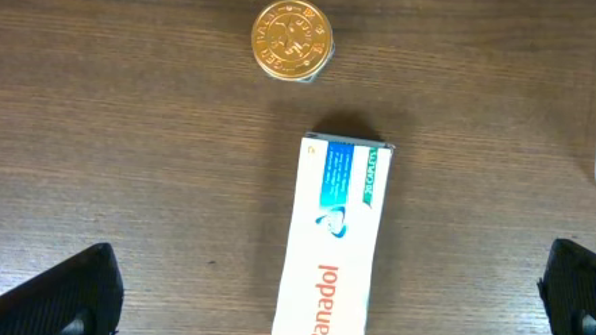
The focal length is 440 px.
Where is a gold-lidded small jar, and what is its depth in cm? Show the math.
Pixel: (291, 30)
Edge pixels: (252, 40), (333, 40)
Span in pixels = 333 − 252 = 81 px
Physical span ≈ 4.0 cm
Depth = focal length × physical span ÷ span in pixels = 440 × 4.0 ÷ 81 = 21.7 cm
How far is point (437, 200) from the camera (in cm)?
26.7
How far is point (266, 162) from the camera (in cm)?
26.4
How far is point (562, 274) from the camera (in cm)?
8.8
